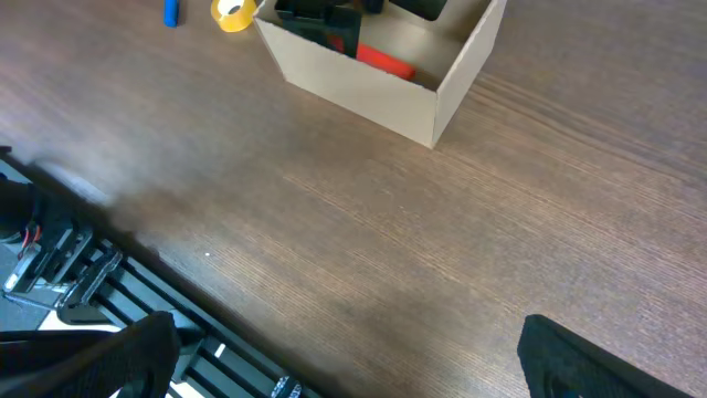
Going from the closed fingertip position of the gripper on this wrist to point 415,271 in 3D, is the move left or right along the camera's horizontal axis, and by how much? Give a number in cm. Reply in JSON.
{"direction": "right", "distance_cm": 6.2}

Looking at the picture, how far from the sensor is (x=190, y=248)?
0.383 meters

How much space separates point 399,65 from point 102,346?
1.174 ft

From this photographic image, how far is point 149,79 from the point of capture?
0.464 meters

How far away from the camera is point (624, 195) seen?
0.325 meters

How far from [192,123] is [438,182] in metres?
0.297

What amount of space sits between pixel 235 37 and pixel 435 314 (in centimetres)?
40.8

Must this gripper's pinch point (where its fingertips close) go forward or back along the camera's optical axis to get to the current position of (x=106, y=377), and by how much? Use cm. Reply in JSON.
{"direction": "back", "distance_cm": 2.7}

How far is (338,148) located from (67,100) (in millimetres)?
386

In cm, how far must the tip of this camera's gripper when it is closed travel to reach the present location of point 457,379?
25.9

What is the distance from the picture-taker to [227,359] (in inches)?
12.73

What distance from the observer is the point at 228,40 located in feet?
1.510

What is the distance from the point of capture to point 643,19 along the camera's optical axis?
37.3 cm

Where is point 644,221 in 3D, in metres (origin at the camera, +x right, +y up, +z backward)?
(0.262, -0.021, -0.316)

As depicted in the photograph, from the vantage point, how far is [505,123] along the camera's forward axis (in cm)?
36.5

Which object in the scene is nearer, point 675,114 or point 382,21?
point 675,114

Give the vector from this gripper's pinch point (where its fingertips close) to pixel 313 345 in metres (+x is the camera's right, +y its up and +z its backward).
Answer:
(-0.034, -0.103, -0.238)

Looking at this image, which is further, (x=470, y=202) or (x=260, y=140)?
(x=260, y=140)

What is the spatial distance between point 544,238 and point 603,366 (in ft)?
0.956

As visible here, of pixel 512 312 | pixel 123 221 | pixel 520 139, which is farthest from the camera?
pixel 123 221

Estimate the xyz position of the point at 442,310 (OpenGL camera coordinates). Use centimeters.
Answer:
(8.3, -10.2, -32.3)

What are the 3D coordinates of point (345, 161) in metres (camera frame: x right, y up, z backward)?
(-0.005, 0.038, -0.382)

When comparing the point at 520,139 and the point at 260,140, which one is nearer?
the point at 520,139

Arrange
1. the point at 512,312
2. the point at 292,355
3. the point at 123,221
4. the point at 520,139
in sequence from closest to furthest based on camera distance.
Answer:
the point at 512,312, the point at 292,355, the point at 520,139, the point at 123,221

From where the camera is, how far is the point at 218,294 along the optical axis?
363mm

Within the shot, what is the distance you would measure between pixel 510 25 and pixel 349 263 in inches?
12.46

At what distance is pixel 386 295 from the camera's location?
335 millimetres
